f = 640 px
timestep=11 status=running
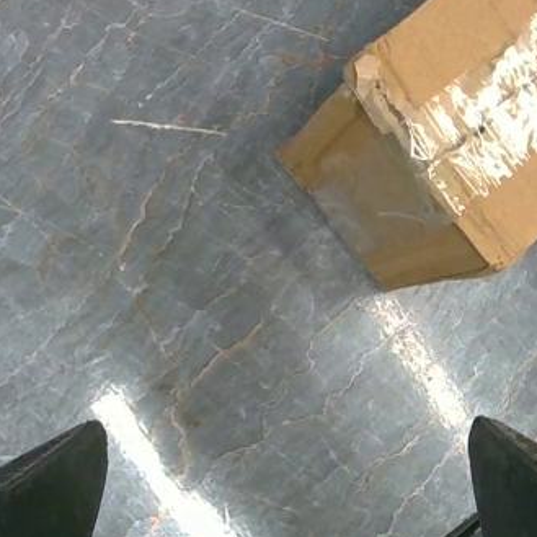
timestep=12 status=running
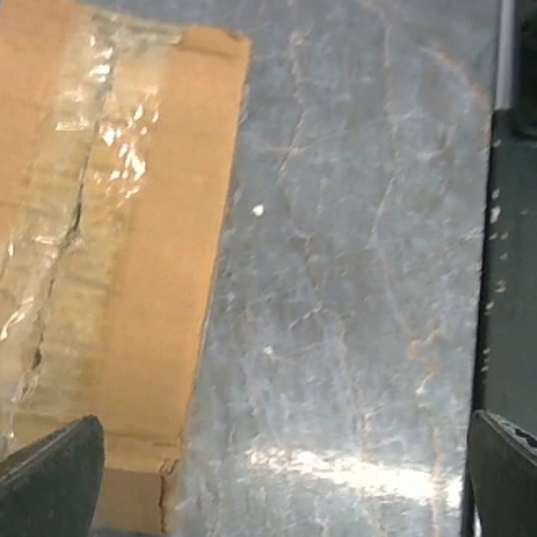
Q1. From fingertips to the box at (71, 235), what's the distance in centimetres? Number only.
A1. 13.2

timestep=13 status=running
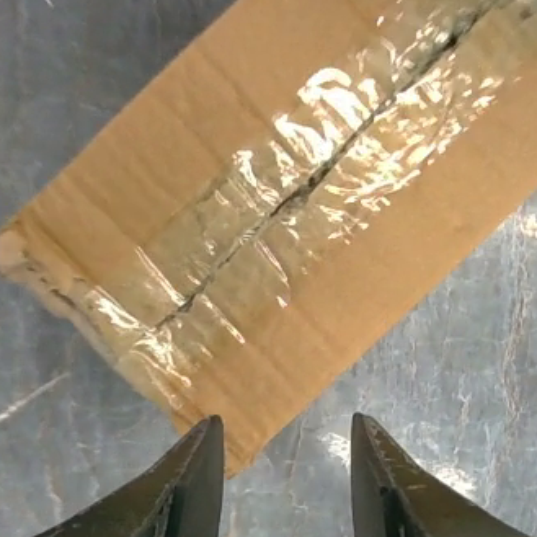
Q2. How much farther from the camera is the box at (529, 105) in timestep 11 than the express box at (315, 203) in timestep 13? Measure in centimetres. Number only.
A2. 6.7

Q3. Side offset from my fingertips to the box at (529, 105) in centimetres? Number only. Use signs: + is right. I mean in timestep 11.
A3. 10.5

